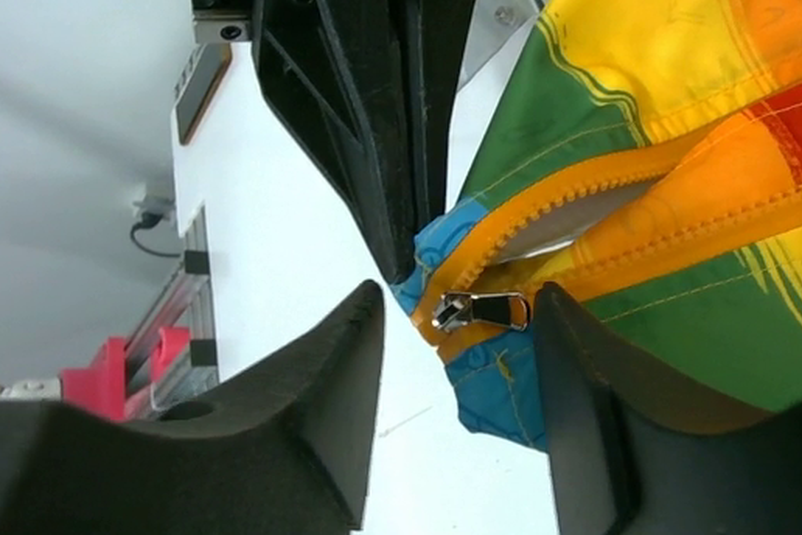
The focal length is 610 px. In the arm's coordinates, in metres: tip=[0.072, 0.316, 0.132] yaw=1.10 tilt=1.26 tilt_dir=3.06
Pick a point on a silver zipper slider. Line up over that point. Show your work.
Silver zipper slider: at (484, 310)
Going straight down, the gripper lands at: (458, 295)
Offset right in the image: about 0.007 m
Offset up in the image: about -0.004 m
Image right, in the arm's axes = (cos(yaw), sin(yaw)) = (cos(1.10), sin(1.10)) = (0.454, 0.891)
Image up, in the arm's axes = (-sin(yaw), cos(yaw)) = (-0.891, 0.454)
Move = offset right * image right + offset up * image up = 0.007 * (0.454, 0.891) + (-0.004) * (-0.891, 0.454) = (0.007, 0.004) m
Target = tip + move = (0.072, 0.316) + (0.007, 0.004) = (0.079, 0.320) m
Length of the move = sqrt(0.007^2 + 0.004^2) = 0.008 m
Already lined up (within 0.02 m)? 0.008 < 0.02, so yes
